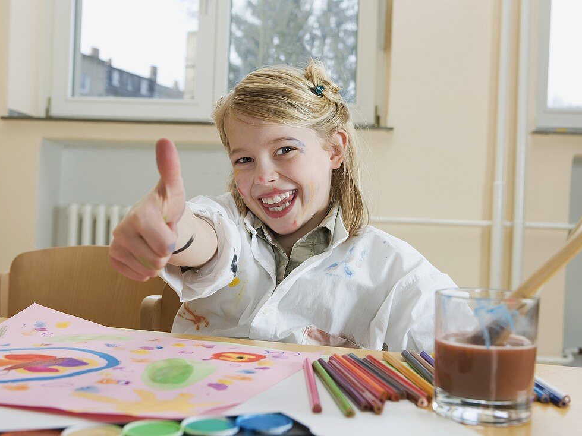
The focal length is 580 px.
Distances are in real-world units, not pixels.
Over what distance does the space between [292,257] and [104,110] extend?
1.55m

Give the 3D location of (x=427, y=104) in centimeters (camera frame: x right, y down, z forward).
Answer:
(47, -39, 201)

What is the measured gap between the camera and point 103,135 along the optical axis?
2140mm

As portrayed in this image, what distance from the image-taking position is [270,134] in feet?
3.15

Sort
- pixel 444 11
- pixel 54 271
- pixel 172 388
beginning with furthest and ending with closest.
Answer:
pixel 444 11, pixel 54 271, pixel 172 388

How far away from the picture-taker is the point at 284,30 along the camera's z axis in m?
2.27

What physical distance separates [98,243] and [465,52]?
151 centimetres

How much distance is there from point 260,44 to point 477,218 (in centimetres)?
106

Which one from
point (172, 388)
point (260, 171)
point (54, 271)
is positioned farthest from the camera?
point (54, 271)

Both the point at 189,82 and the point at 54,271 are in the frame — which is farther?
the point at 189,82

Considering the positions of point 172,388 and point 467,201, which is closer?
point 172,388

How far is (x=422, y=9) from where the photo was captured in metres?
2.01

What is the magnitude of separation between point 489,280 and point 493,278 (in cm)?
4

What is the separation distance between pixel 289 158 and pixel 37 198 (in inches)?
58.2

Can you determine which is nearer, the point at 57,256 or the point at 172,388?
the point at 172,388

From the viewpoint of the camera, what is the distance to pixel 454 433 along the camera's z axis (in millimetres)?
400

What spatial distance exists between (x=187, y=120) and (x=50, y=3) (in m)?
0.78

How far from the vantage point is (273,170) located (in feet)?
3.16

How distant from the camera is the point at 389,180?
80.0 inches

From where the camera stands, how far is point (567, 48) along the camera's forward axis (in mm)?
2176

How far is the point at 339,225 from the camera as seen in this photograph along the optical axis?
1.01 m

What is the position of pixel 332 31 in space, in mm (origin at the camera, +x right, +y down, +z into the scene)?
(158, -721, 2242)

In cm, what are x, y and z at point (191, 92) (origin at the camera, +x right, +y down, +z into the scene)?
(-40, -50, 230)
